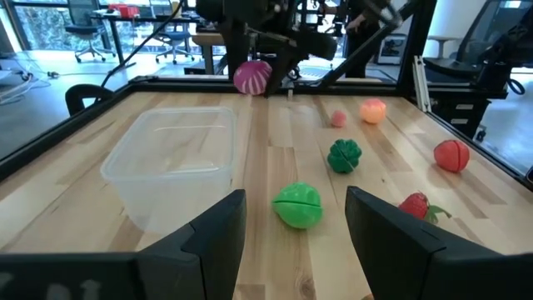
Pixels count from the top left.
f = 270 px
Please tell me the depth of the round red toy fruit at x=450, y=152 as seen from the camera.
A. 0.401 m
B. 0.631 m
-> A
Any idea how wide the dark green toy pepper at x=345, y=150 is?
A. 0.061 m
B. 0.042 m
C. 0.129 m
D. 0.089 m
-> B
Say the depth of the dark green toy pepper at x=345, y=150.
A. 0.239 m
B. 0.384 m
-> B
